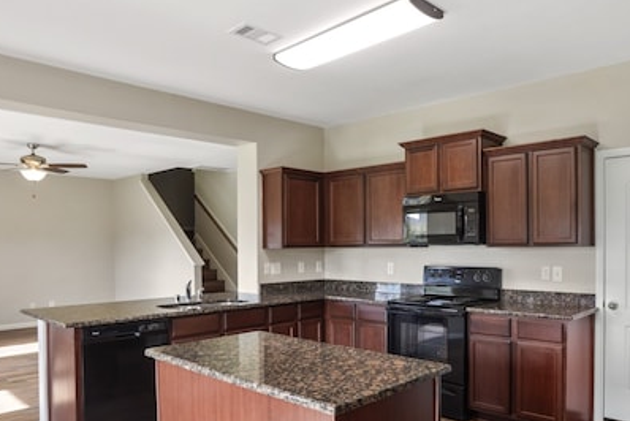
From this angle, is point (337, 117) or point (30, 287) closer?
point (337, 117)

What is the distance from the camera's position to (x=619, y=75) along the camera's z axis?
3.60 m

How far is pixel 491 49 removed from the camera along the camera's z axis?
11.2 ft

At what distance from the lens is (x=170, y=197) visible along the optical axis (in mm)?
9596

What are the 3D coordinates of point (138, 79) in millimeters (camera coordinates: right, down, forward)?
(-1344, -995, 4185)

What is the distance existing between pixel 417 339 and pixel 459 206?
1.16 meters

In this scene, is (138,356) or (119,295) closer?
(138,356)

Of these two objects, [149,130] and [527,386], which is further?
[149,130]

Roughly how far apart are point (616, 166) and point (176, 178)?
25.8 feet

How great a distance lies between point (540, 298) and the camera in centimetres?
389

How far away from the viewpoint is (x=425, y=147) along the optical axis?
4357 millimetres

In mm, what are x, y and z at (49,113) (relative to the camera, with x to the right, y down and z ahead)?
(-1868, -677, 3902)

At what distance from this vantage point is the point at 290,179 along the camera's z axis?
5.12 metres

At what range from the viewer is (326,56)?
3.33 meters

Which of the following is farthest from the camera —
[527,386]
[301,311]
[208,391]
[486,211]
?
[301,311]

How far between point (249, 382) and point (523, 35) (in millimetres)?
2695

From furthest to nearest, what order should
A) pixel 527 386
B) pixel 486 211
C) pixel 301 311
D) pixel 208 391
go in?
pixel 301 311, pixel 486 211, pixel 527 386, pixel 208 391

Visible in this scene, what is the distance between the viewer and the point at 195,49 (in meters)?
3.55

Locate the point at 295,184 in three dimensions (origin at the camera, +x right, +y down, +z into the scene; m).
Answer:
(-0.18, -0.25, 5.17)

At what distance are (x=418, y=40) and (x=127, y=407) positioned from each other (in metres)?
3.24

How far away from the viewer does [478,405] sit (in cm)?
367

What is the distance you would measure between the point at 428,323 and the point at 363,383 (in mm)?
2363

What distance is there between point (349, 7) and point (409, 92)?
1.69 m
